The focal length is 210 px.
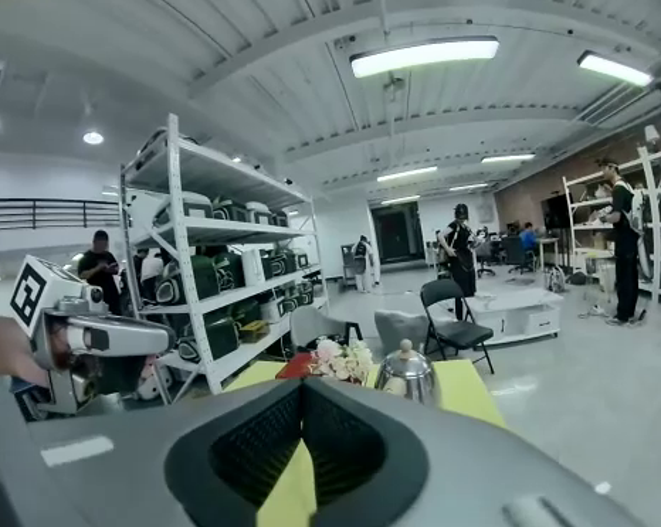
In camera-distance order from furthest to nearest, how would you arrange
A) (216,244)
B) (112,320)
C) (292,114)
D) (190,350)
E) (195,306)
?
(292,114), (216,244), (190,350), (195,306), (112,320)

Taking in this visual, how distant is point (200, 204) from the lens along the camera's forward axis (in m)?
1.199

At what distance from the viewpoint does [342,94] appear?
2108mm

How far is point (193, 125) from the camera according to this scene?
6.025 feet

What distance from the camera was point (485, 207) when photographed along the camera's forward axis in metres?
4.567

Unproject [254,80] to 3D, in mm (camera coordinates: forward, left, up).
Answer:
(1621, 666, 1762)

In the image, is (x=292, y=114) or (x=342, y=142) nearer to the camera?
(x=292, y=114)

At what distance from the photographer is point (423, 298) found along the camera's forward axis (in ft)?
5.585

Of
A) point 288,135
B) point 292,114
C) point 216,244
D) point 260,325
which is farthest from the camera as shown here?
point 288,135

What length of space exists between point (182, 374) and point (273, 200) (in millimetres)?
1959

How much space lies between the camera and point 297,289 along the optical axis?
211.5 centimetres

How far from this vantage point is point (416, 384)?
348mm

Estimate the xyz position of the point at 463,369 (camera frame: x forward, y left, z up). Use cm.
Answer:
(59.5, -42.9, -32.7)

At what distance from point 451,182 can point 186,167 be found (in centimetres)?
535.2

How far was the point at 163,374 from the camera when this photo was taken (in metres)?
1.287

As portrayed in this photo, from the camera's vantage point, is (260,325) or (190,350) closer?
(190,350)

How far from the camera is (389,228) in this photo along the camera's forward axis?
5.432m

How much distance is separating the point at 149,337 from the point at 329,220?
18.986 ft

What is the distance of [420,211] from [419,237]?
2.059 feet

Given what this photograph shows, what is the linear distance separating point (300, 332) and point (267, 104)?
2384 millimetres

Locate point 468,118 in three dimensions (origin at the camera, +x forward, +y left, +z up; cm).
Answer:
(250.3, -198.4, 203.8)

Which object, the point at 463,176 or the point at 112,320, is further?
the point at 463,176

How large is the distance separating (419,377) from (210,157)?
1395mm
